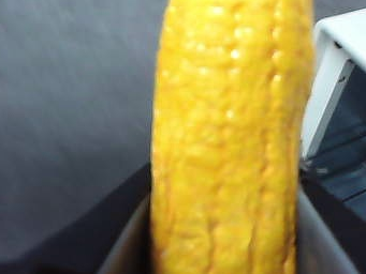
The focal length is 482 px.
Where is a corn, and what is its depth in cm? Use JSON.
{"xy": [233, 115], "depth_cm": 9.1}
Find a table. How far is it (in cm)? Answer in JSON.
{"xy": [32, 106], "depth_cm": 49.4}
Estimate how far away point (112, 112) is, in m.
0.505
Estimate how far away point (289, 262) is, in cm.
9.9
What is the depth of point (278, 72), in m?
0.093
